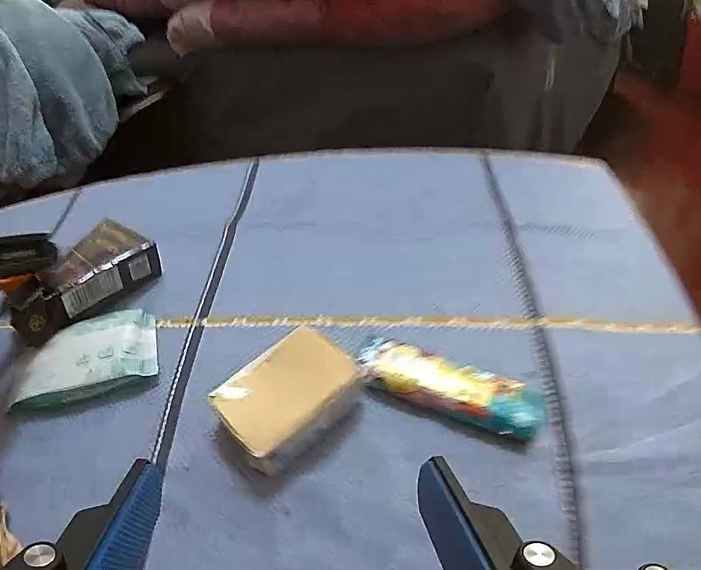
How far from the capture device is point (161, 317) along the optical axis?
0.714ft

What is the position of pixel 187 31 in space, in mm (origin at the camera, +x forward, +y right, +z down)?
(625, -250, -436)

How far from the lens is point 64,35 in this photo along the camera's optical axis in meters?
0.512

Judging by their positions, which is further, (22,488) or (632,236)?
(632,236)

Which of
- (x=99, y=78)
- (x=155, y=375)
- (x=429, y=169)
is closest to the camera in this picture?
(x=155, y=375)

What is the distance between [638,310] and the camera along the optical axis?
0.656ft

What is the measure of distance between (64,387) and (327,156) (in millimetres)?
231

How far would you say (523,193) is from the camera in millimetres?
273

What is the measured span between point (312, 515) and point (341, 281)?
11.7 cm

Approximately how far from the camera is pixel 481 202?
0.872 ft

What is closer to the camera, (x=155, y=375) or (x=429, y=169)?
(x=155, y=375)

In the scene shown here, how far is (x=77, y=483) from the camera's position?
0.498 feet

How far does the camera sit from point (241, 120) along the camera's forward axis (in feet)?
2.299

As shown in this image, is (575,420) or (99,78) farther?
(99,78)

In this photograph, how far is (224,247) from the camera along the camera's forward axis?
0.253 m

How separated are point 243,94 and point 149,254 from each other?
524 mm

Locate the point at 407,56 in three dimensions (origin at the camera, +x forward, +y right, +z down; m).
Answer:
(0.480, 0.075, -0.274)

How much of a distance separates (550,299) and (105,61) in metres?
0.722

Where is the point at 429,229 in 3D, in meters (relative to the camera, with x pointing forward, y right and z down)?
(0.250, 0.045, -0.032)

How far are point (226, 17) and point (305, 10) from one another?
0.151m

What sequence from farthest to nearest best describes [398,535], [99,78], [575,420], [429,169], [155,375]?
[99,78] → [429,169] → [155,375] → [575,420] → [398,535]

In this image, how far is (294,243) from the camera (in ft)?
0.819

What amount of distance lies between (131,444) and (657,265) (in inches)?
11.74
